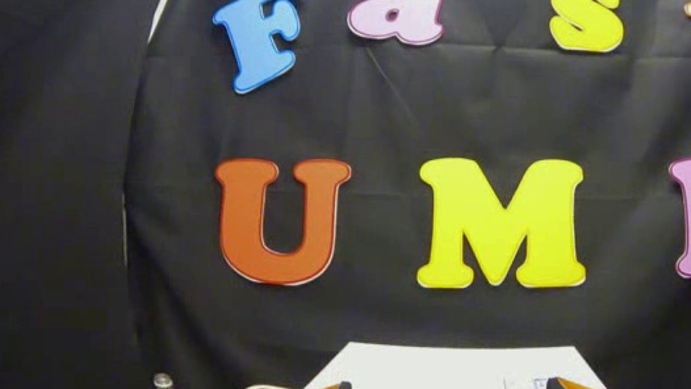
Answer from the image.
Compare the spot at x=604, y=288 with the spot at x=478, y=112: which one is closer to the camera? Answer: Going with the spot at x=604, y=288.
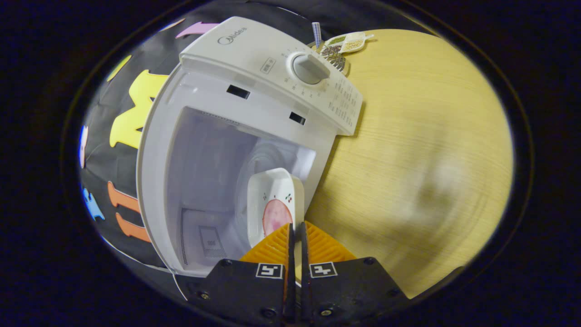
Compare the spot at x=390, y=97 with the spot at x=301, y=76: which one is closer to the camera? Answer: Going with the spot at x=301, y=76.
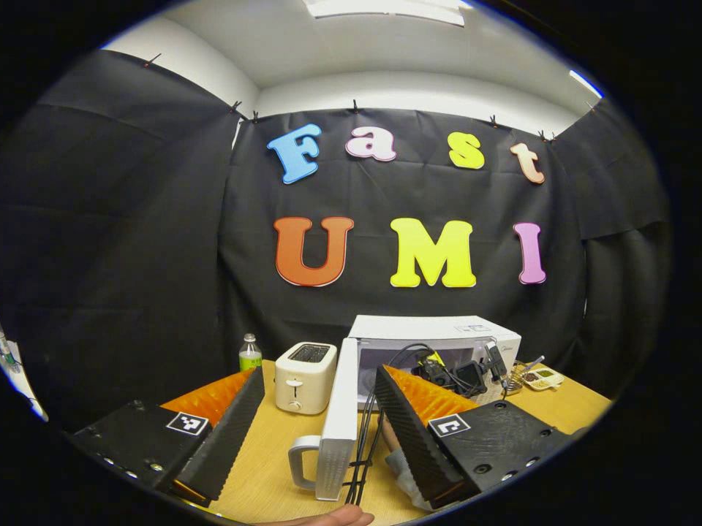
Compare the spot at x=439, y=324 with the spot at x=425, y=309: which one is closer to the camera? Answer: Going with the spot at x=439, y=324.
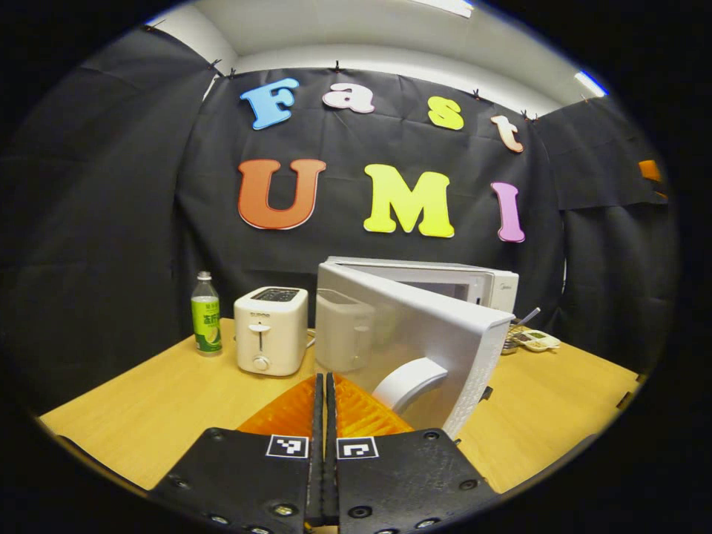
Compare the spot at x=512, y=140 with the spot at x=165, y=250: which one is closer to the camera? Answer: Going with the spot at x=165, y=250.
